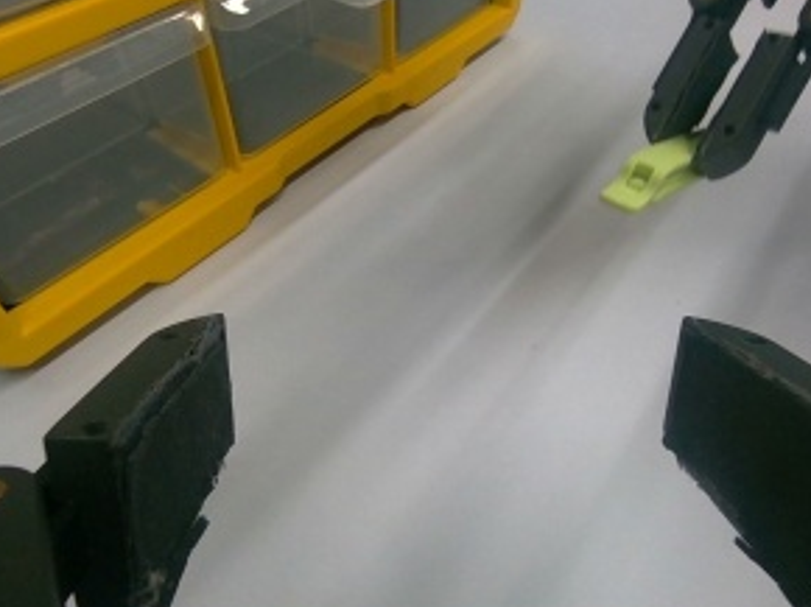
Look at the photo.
If the organizer at (57,144) is the target, which direction of camera turn would worsen the aim, left or right?
[1] left
[2] right
-> 2
With x increasing rightward, is the step dx from the organizer at (57,144) to the image centre positive?
[1] no
[2] yes
-> 2
